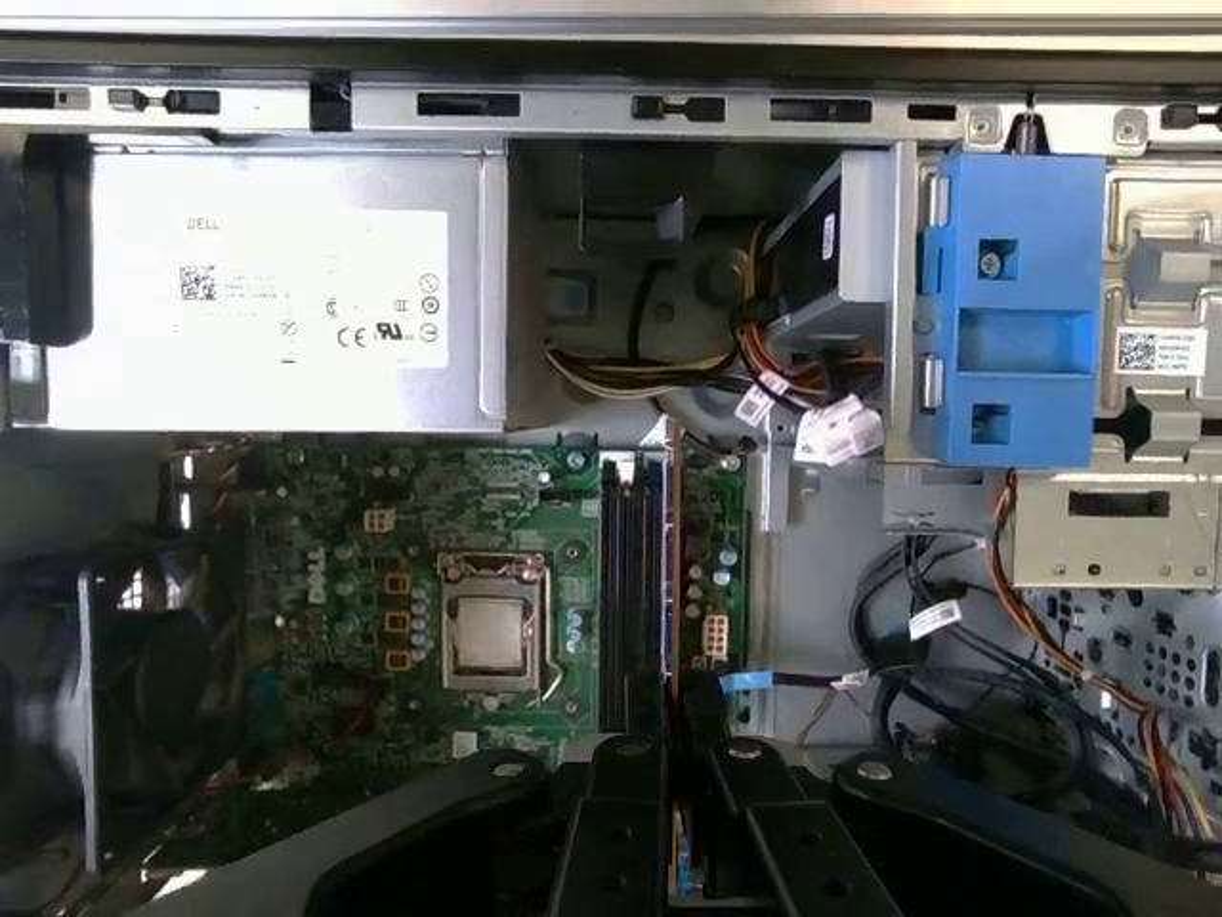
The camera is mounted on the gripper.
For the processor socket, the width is 47 millimetres.
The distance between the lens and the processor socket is 354 millimetres.
